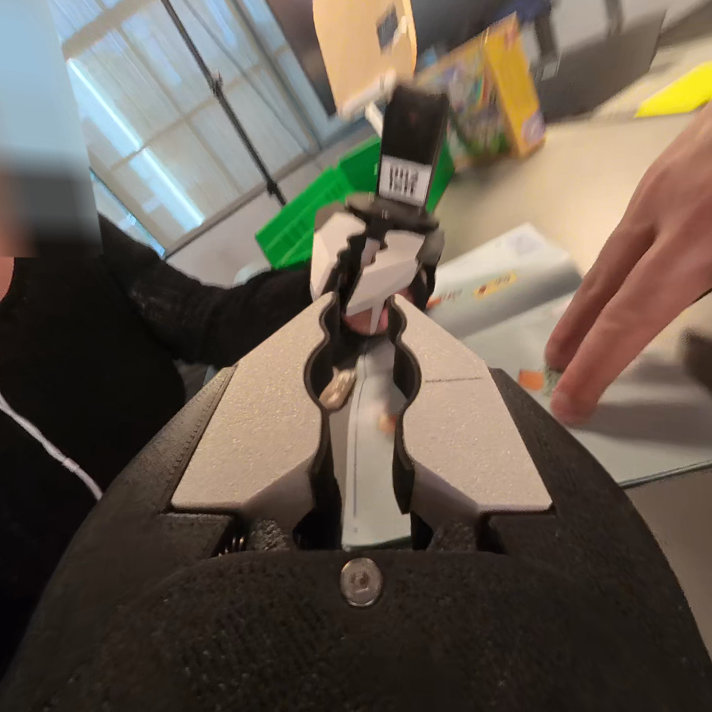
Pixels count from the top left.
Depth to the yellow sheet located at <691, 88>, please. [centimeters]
roughly 34.2 centimeters

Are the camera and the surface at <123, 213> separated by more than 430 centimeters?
no

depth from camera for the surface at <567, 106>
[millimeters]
roughly 523 millimeters

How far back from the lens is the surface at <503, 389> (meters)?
roughly 0.088 meters

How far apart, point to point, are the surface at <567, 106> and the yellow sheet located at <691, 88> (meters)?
roughly 0.213 meters

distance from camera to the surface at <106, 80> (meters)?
roughly 2.410 meters

